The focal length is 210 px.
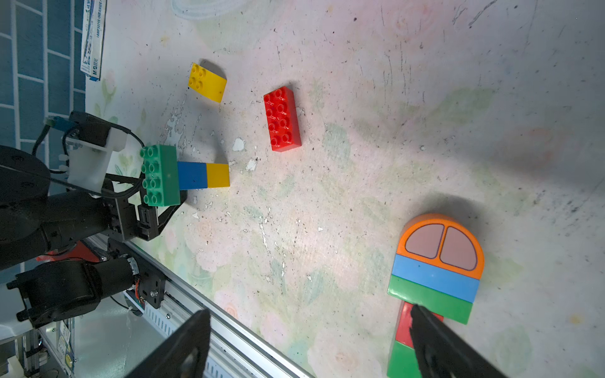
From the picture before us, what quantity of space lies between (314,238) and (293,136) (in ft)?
0.387

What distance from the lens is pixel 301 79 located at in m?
0.259

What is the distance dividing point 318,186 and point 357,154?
5.8 centimetres

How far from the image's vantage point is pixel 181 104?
0.357 m

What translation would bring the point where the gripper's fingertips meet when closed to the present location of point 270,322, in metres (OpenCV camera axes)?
(-0.050, 0.119, 0.211)

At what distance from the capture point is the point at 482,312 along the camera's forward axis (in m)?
0.195

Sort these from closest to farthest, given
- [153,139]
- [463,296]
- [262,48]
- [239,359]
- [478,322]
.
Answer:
[463,296], [478,322], [262,48], [239,359], [153,139]

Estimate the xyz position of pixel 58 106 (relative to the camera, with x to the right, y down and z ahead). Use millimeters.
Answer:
(-602, -202, 521)

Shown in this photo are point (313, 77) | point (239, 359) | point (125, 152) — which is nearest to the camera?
point (313, 77)

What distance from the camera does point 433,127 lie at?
0.203 meters

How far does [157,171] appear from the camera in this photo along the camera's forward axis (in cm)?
23.6

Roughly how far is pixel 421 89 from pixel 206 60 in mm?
305

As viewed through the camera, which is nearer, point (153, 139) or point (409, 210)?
point (409, 210)

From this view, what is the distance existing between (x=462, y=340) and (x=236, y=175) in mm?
299

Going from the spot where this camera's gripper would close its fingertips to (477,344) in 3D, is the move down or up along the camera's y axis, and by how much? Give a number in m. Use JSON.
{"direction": "down", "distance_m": 0.079}

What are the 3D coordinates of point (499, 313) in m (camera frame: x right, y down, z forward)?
(0.174, 0.098, 0.190)

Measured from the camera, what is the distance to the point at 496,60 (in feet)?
0.589

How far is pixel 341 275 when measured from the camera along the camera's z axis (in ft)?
0.831

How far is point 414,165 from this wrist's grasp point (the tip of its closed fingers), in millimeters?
177

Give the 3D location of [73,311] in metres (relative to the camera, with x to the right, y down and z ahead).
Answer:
(-0.376, 0.176, 0.345)

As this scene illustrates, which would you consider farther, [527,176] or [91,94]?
[91,94]

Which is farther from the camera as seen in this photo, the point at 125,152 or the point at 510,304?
the point at 125,152

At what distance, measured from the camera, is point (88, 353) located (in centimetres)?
61.5

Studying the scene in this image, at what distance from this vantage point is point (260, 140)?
0.957 ft

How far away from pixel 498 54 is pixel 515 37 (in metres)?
0.014

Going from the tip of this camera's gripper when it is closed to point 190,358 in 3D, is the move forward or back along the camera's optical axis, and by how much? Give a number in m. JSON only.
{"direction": "back", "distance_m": 0.024}

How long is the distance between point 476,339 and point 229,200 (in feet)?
1.062
